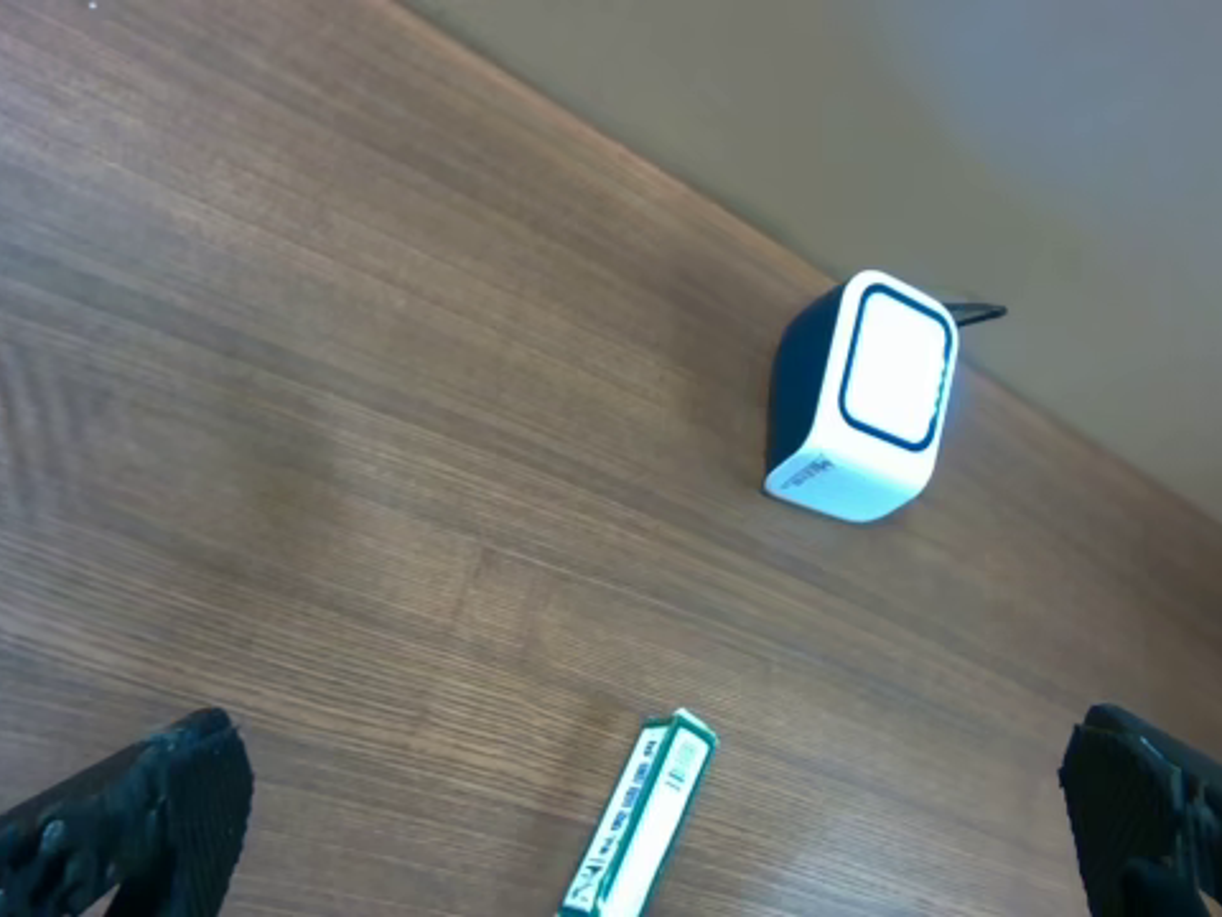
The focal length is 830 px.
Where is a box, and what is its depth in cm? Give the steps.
Position in the image: (640, 821)
Endpoints: (607, 807), (678, 837)
Apparent size = √((678 − 607)² + (837 − 807)²) = 77 px
Physical size ≈ 3.3 cm
Distance = focal length × physical size ÷ apparent size = 830 × 3.3 ÷ 77 = 35.6 cm
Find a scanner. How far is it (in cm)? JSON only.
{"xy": [866, 396], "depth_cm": 45.0}
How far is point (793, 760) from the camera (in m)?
0.432
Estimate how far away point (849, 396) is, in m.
0.445
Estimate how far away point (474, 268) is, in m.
0.434
